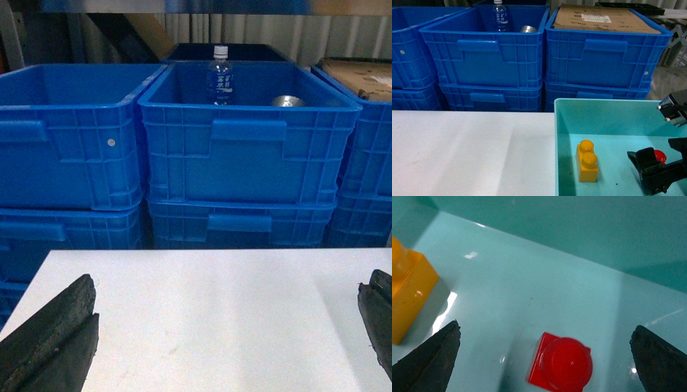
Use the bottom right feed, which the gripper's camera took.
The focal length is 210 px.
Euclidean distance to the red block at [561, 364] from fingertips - 2.1 cm
